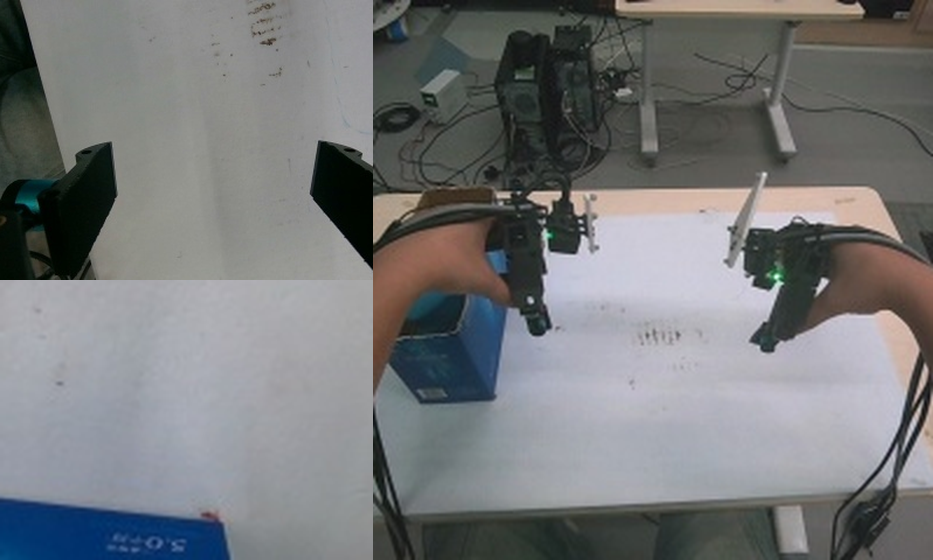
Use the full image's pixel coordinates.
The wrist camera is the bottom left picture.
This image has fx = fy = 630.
[request] Of the two, the spot at pixel (91, 544) and the spot at pixel (295, 541), which is closest to the camera? Answer in JSON.
[reply] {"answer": "spot at pixel (91, 544)"}
[request] Need depth of the spot at pixel (170, 333) from the camera. Measure in cm. Answer in JSON.
[reply] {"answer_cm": 27.7}
[request] Work out how far the spot at pixel (348, 348) is from the camera's viewpoint. Measure in cm. Answer in JSON.
[reply] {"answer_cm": 28.3}
[request] At what distance from the camera does the spot at pixel (132, 295) appear, in cm? Answer in JSON.
[reply] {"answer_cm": 27.1}
